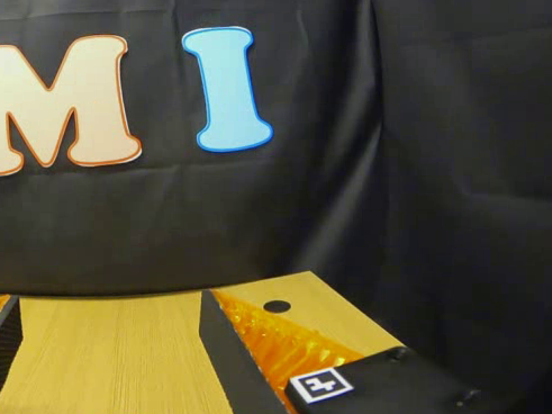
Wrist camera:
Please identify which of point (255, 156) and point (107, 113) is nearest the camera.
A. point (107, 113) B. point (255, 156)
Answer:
A. point (107, 113)
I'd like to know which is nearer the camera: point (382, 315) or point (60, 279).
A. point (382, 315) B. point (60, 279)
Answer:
B. point (60, 279)
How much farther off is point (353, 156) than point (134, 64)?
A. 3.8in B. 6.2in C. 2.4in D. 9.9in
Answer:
D. 9.9in
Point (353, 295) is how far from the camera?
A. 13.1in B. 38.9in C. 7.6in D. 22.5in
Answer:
B. 38.9in
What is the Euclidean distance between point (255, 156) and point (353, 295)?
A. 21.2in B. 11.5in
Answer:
A. 21.2in
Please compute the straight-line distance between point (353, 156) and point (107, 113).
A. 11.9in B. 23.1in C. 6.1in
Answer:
B. 23.1in
